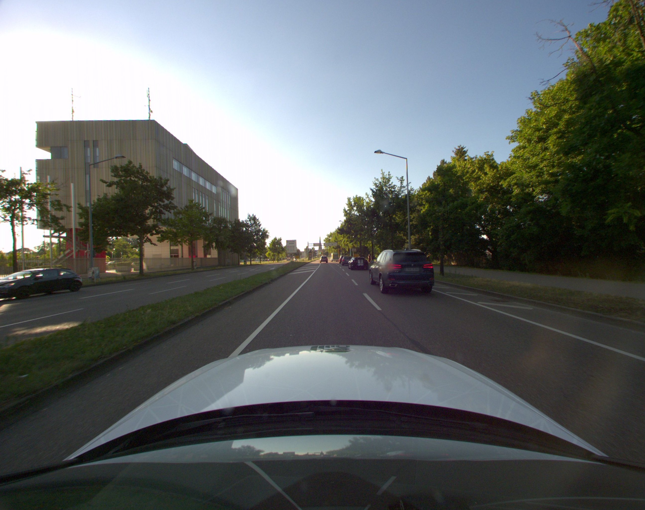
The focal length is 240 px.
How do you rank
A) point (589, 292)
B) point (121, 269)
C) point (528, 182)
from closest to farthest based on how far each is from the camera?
point (589, 292), point (528, 182), point (121, 269)

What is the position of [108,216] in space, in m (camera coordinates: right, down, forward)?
(-19.75, -3.32, 21.80)

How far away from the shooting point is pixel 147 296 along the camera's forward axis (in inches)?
399

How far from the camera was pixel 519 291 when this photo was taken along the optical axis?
818 centimetres

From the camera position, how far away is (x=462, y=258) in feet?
111

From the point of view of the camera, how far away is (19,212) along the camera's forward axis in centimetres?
1509

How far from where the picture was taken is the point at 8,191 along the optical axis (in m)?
13.9

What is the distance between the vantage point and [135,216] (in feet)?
75.5

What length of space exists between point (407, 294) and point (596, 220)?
33.1 ft

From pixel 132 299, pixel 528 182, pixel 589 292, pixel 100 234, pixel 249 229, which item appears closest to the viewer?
pixel 589 292

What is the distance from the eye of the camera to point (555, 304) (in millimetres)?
6337

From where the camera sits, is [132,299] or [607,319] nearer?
[607,319]

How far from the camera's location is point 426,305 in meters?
7.16

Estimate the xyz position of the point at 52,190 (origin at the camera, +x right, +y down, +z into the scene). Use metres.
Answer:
(-19.51, -4.42, 17.12)

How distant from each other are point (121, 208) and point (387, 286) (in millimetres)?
25257

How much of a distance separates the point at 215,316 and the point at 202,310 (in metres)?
0.37

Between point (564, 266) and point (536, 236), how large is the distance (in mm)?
7142

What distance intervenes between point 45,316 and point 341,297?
29.1ft

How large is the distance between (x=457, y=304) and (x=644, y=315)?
137 inches

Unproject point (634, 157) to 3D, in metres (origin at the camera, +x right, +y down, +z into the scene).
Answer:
(6.21, -1.91, 4.87)

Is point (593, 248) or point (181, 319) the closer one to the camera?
point (181, 319)

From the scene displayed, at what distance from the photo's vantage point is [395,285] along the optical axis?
8439 millimetres

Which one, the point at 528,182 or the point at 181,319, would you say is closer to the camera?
the point at 181,319
